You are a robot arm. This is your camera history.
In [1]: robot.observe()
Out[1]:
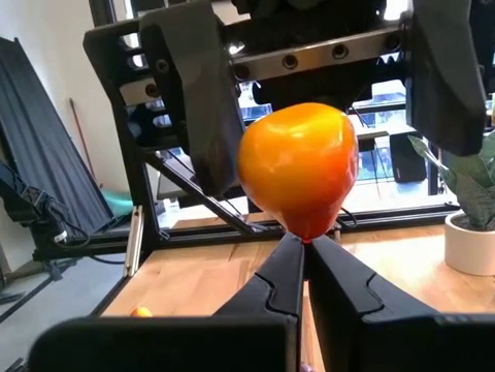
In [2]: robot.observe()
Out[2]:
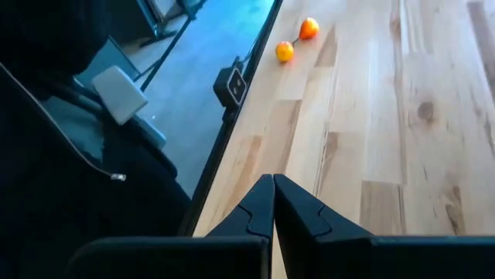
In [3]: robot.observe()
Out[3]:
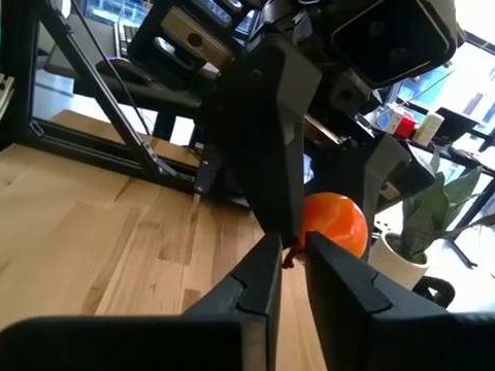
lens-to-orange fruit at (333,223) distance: 0.12 m.
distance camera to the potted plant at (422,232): 0.51 m.
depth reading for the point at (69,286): 0.37 m.
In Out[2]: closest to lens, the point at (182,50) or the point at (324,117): The point at (324,117).
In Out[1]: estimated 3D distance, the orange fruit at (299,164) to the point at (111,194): 3.78 m.
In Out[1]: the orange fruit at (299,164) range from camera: 0.07 m.
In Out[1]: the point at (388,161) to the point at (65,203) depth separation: 0.58 m.
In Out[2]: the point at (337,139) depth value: 0.32 m.
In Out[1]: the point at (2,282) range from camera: 2.52 m.
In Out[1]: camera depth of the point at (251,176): 0.08 m.
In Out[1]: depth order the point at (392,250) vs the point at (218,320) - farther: The point at (392,250).
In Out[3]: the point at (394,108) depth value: 2.21 m.
